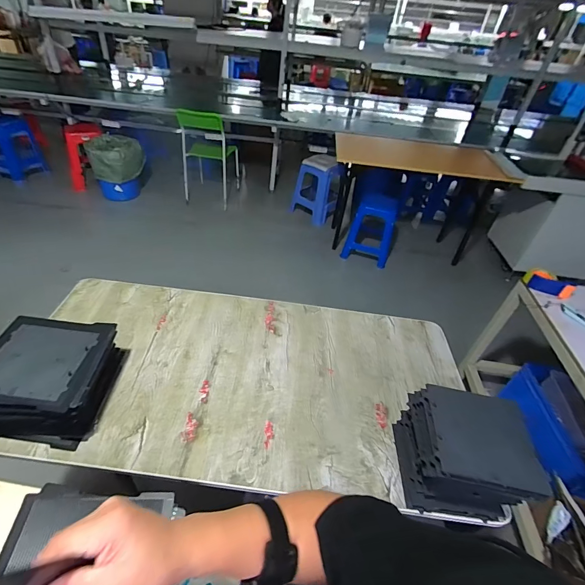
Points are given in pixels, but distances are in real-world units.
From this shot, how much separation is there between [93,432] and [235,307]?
50.1cm

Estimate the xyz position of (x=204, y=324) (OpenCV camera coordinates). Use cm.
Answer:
(-25.6, 9.5, 96.5)

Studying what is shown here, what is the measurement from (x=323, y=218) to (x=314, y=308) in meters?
1.87

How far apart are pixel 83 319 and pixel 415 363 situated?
0.93 m

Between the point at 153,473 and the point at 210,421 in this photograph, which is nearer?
the point at 153,473

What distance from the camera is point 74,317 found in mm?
912

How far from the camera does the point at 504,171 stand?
2385mm

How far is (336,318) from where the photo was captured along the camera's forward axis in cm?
106.8

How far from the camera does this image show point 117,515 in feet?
0.81

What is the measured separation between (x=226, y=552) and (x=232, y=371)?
582 mm

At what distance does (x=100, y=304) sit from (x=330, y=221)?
214.3cm

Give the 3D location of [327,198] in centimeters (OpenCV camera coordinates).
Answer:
(26.3, -72.4, 277.2)

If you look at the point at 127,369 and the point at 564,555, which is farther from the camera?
the point at 564,555

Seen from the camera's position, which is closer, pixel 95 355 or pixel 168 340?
pixel 95 355

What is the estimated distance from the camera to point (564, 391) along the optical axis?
155.9 cm

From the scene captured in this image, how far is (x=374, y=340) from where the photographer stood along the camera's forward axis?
3.350 ft

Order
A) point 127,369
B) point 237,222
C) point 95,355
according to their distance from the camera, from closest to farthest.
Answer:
point 95,355
point 127,369
point 237,222

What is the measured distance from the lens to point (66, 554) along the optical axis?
222 millimetres

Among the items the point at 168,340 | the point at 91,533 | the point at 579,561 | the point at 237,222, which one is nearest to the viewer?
the point at 91,533

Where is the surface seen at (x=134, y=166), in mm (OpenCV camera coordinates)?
(-1173, -923, 2533)

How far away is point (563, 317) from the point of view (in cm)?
137.7

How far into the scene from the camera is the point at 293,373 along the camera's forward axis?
2.900 ft

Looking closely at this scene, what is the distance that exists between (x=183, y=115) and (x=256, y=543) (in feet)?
8.60
